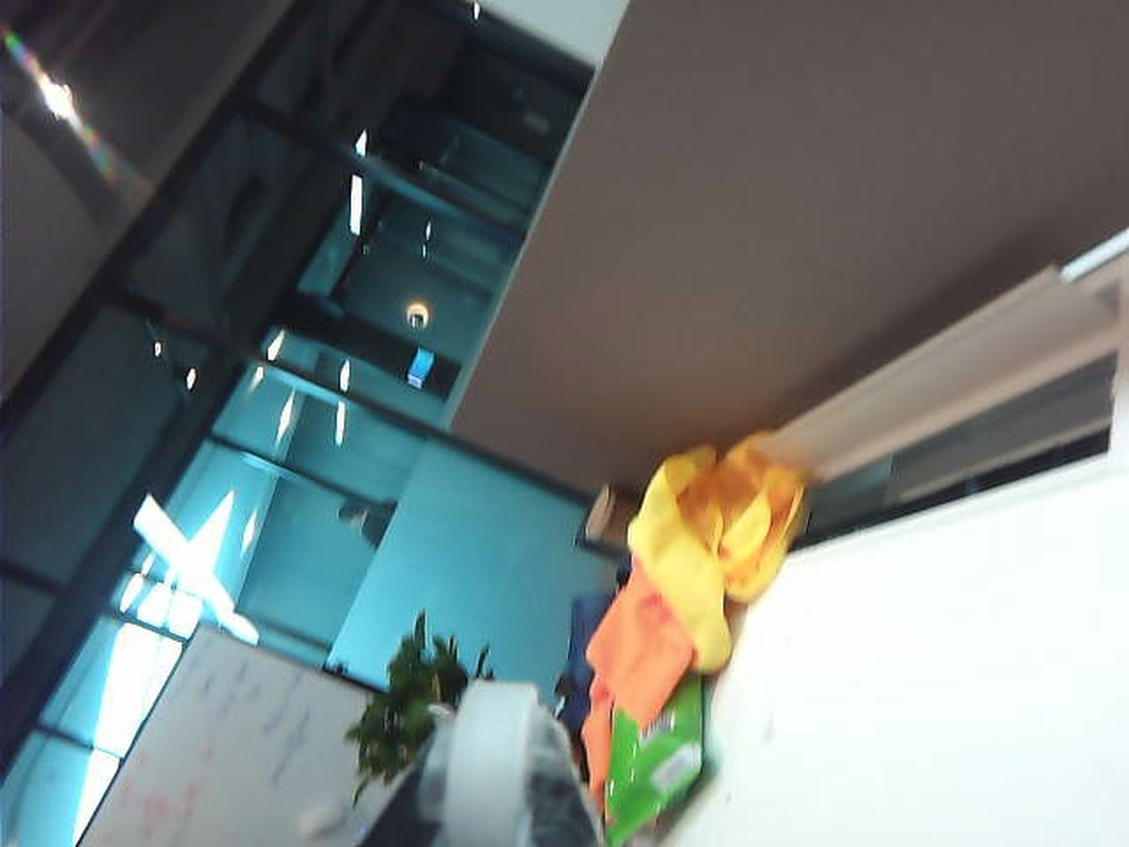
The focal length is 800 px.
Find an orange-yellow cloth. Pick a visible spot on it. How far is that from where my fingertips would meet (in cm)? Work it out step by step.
Where the fingertips would meet: pixel (499, 733), depth ≈ 9.6 cm
Orange-yellow cloth: pixel (711, 530), depth ≈ 81.8 cm
Forward = object depth - fingertip depth = 81.8 - 9.6 = 72.2 cm
Right of the fingertips ≈ 14.9 cm
Down from the fingertips ≈ 7.4 cm
Straight-line distance = √(forward² + right² + down²) = √(72.2² + 14.9² + 7.4²) = 74.1 cm
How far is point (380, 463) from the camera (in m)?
4.654
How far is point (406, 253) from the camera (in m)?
5.231
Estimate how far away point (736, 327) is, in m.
0.677
